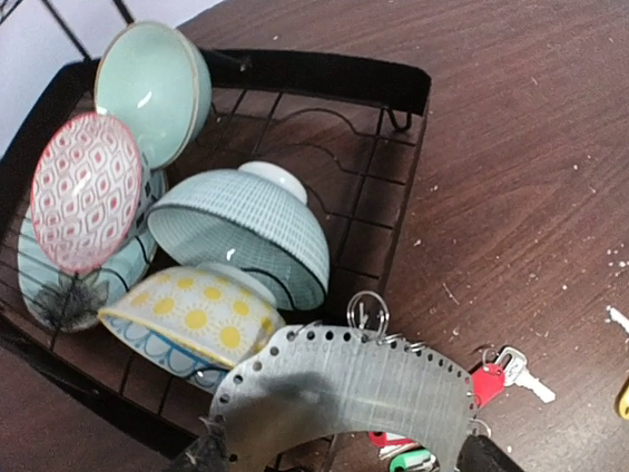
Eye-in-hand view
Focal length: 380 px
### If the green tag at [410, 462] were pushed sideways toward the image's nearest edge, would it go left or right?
right

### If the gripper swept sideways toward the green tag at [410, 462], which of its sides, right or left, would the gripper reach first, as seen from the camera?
left

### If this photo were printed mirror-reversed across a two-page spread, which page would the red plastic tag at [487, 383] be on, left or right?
left

